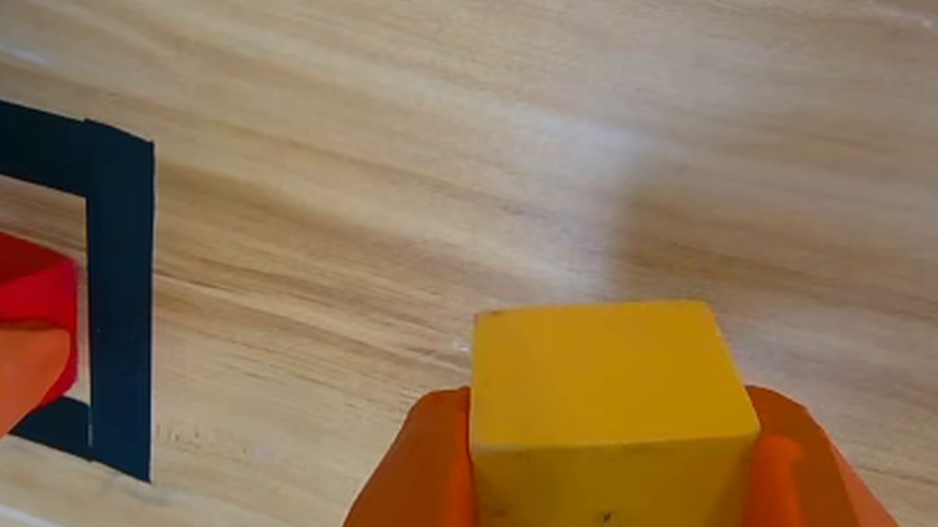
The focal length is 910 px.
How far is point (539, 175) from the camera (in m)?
0.203
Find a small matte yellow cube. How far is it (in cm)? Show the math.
Pixel: (609, 414)
Opposite edges: (477, 477), (744, 468)
Apparent size = sqrt((744 - 477)**2 + (477 - 468)**2) = 267 px
Physical size ~ 3.8 cm
Distance = focal length * physical size / apparent size = 910 * 3.8 / 267 = 13.0 cm
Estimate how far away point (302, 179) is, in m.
0.218
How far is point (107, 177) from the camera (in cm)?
23.0
